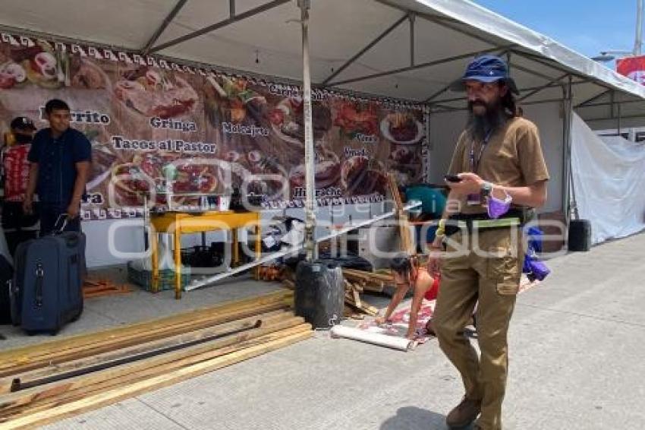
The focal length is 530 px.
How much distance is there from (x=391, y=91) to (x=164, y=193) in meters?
5.91

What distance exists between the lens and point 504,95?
252 centimetres

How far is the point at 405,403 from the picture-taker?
308 centimetres

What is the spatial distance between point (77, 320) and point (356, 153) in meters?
7.23

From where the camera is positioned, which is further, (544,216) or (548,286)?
(544,216)

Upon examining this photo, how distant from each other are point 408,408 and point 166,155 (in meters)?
5.82

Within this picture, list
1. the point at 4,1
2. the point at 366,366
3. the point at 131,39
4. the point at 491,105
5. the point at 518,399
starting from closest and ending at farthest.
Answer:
the point at 491,105, the point at 518,399, the point at 366,366, the point at 4,1, the point at 131,39

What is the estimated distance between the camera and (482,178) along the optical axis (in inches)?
99.0

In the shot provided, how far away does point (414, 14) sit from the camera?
672 centimetres

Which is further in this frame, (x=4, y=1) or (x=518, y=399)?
(x=4, y=1)

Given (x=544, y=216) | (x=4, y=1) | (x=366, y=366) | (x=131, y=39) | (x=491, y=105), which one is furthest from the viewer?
(x=544, y=216)

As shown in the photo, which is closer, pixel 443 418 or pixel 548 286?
pixel 443 418

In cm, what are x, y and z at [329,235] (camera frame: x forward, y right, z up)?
(628, 8, -24)

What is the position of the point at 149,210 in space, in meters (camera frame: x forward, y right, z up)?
(6.23, -2.02, 0.05)

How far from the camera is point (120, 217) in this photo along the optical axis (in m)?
7.25

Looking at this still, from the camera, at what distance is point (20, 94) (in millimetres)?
6293

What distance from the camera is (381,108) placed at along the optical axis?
1139 centimetres

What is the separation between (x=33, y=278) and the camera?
4.19 metres

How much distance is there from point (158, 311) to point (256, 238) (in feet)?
6.11

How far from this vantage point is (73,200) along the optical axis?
16.1 ft

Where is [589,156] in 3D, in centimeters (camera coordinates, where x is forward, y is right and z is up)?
(962, 481, 106)

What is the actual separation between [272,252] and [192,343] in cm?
294

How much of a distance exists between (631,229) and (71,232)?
1102 cm
